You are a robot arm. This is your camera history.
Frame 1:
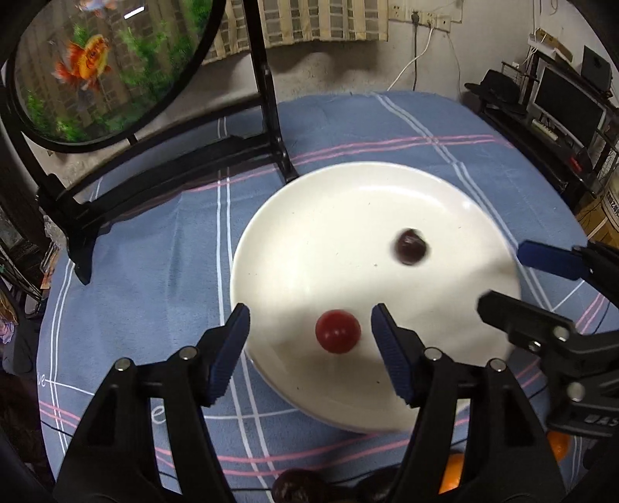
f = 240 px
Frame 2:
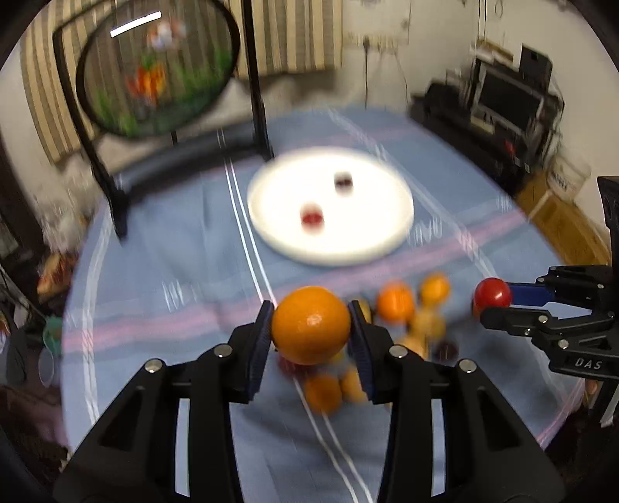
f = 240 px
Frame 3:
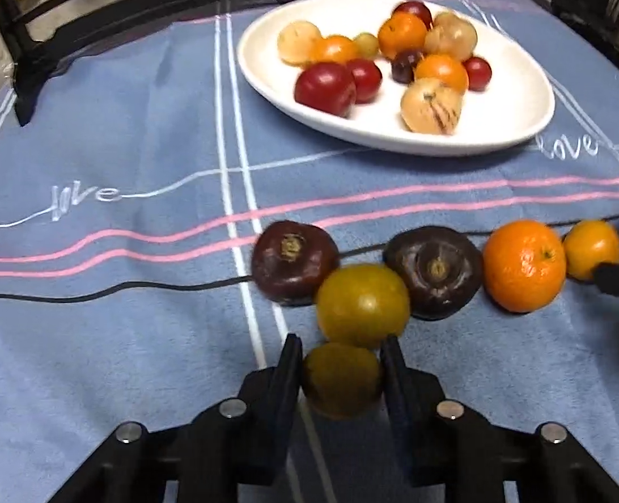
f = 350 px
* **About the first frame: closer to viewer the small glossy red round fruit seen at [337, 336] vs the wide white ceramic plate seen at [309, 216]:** the small glossy red round fruit
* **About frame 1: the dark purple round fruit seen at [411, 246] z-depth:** 19.3 cm
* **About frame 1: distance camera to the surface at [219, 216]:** 26.9 cm
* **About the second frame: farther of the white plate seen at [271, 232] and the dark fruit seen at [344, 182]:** the dark fruit
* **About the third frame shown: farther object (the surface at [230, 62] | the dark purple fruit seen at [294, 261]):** the surface at [230, 62]
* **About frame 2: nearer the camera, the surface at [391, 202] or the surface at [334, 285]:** the surface at [334, 285]
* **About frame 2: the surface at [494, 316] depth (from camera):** 12.0 cm
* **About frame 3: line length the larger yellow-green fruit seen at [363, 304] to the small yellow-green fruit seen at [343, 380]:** 3.5 cm
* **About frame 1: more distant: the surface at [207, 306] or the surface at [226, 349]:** the surface at [207, 306]
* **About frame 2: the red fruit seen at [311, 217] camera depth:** 33.0 cm
